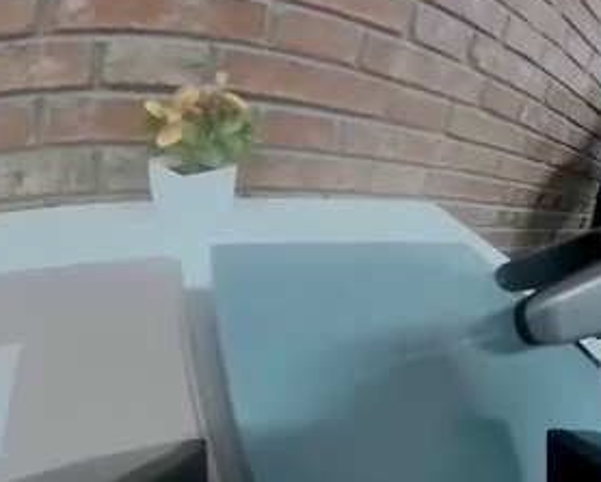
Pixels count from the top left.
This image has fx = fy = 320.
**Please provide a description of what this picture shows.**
A robotic gripper is positioned near a flat blue-green object and a pale grey object on a white surface, with a small artificial-looking plant in a white pot before a brick wall.

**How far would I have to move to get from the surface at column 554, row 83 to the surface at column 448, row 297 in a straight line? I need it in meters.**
about 0.637 m

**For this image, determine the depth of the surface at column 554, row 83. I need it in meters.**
about 0.518 m

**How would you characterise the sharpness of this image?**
Soft and somewhat blurry

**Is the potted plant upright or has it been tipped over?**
The potted plant is standing upright.

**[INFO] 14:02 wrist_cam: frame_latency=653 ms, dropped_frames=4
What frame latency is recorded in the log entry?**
653 ms

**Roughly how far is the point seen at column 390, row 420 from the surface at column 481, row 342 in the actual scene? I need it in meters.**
about 0.083 m

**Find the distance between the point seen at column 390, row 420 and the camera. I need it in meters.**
about 0.126 m

